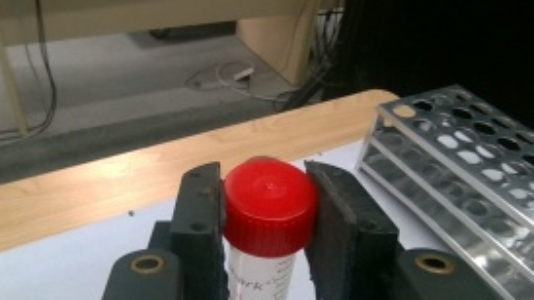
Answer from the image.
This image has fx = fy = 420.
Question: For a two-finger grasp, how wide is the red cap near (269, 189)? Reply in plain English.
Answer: About 0.8 inches across.

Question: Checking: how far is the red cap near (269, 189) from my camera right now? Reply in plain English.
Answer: 3.7 inches from the camera.

